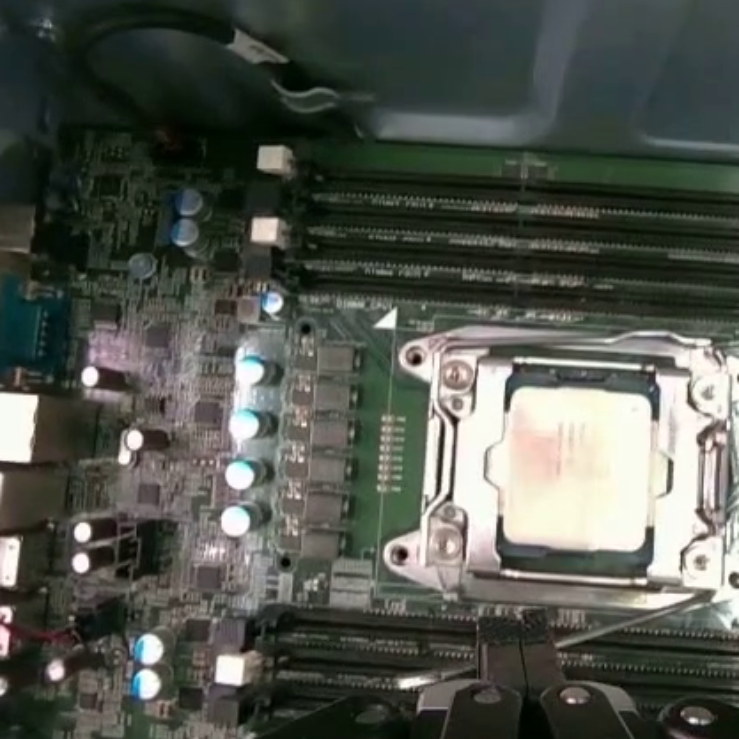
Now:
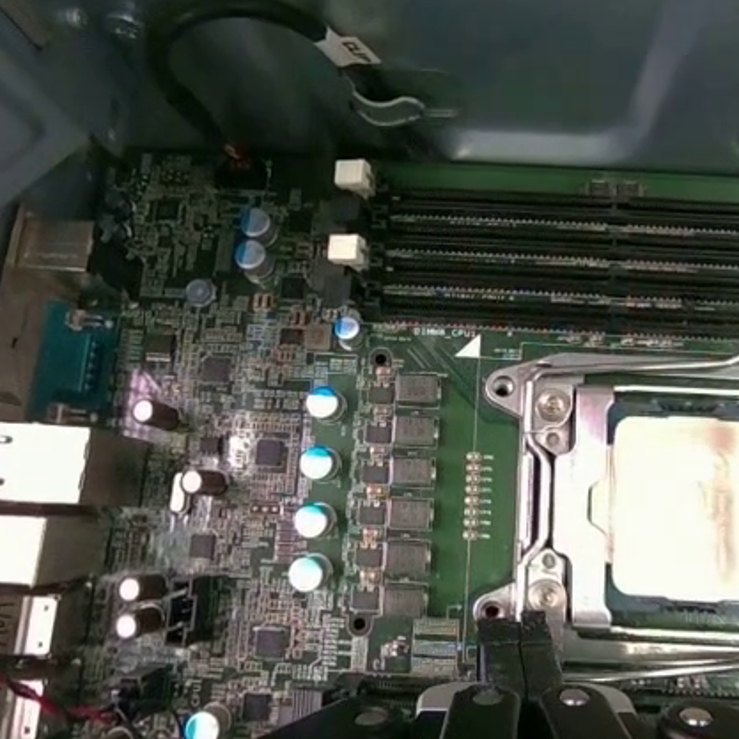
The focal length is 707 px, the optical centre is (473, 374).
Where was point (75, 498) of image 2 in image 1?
[27, 457]
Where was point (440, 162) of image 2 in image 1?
[364, 141]
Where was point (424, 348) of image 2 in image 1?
[345, 319]
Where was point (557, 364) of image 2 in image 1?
[464, 337]
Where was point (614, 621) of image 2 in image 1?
[503, 565]
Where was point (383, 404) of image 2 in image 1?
[308, 371]
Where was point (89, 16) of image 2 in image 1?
[9, 25]
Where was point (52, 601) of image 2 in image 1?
[16, 541]
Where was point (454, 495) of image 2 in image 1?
[370, 452]
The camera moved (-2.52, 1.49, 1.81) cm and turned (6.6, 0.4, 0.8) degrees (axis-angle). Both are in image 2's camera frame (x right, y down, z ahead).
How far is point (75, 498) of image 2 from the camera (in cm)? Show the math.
Same point in image 1: (27, 457)
Lens distortion: small
Corrected for the turn = (27, 457) rotated by (-6.6, -0.4, -0.8) degrees = (12, 548)
Shift in x = 12 - 75 = -63 px
Pixels from centre = 12 - 473 = -461 px
Depth = (focal length · move right - pixels from centre · move ahead) / shift = (707 · (-2.52) - (-461) · 1.81) / (-63) = (-1781.64 - (-834.41)) / (-63) = -947.23 / (-63) = 15.0 cm
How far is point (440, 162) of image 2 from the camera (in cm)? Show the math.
Same point in image 1: (364, 141)
Lens distortion: small
Corrected for the turn = (364, 141) rotated by (-6.6, -0.4, -0.8) degrees = (360, 230)
Shift in x = 360 - 440 = -80 px
Pixels from centre = 360 - 473 = -113 px
Depth = (focal length · move right - pixels from centre · move ahead) / shift = (707 · (-2.52) - (-113) · 1.81) / (-80) = (-1781.64 - (-204.53)) / (-80) = -1577.11 / (-80) = 19.7 cm
